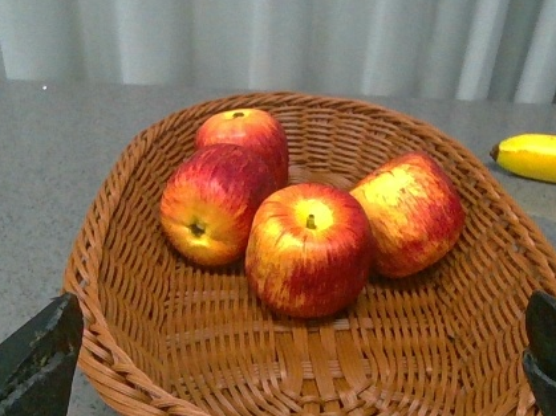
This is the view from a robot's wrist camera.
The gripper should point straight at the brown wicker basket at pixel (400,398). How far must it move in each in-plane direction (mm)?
Adjust 63 millimeters right and 140 millimeters down.
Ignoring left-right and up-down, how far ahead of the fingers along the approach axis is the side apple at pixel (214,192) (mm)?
Close to 180 millimeters.
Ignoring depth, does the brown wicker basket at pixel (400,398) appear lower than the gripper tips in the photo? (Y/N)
Y.
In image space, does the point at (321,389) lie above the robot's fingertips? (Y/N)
N.
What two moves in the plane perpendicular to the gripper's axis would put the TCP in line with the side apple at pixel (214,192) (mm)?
Shift 27 millimeters left and 81 millimeters down.
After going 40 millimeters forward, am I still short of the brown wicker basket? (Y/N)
Y
